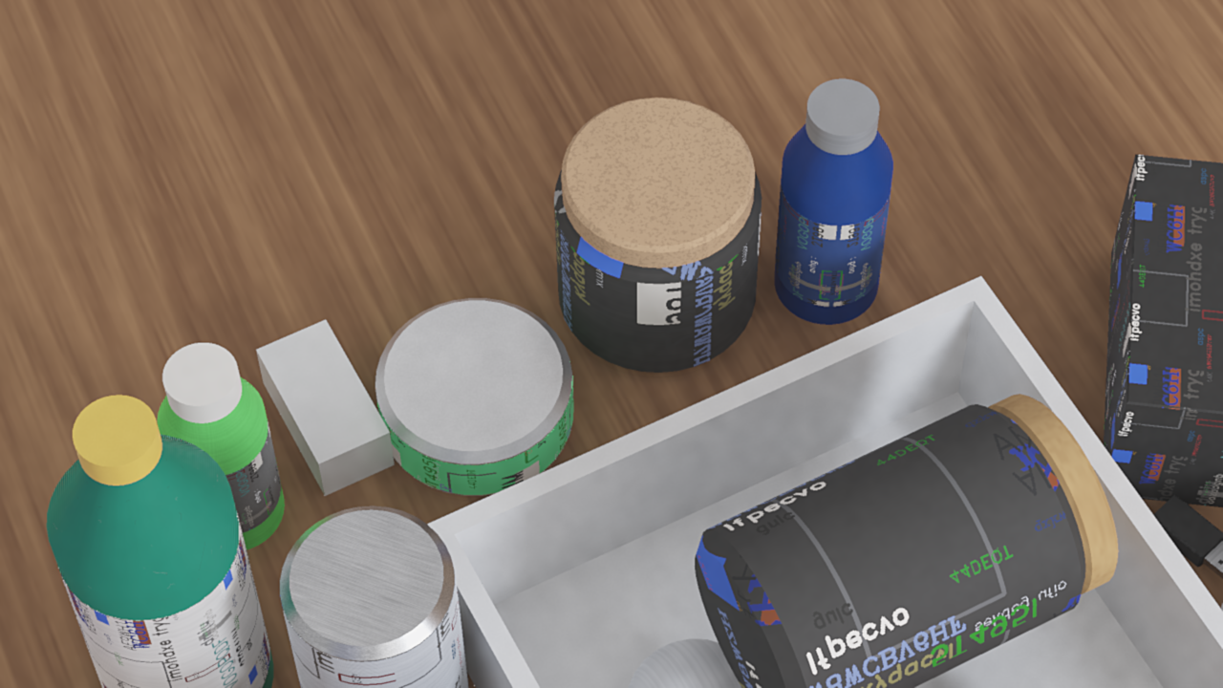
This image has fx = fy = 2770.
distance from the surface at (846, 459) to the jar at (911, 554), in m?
Around 0.18 metres, point to point.
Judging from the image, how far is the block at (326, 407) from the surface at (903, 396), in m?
That's roughly 0.25 metres.
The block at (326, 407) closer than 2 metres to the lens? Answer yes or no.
yes
